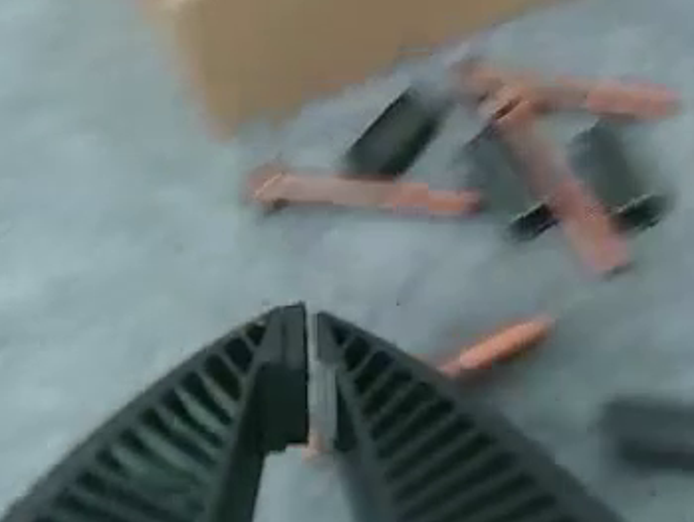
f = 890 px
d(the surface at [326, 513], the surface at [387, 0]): 6.6 in.
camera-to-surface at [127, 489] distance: 3.8 in.
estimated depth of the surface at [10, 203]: 12.1 in.
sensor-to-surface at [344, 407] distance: 4.5 in.
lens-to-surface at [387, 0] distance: 11.9 in.
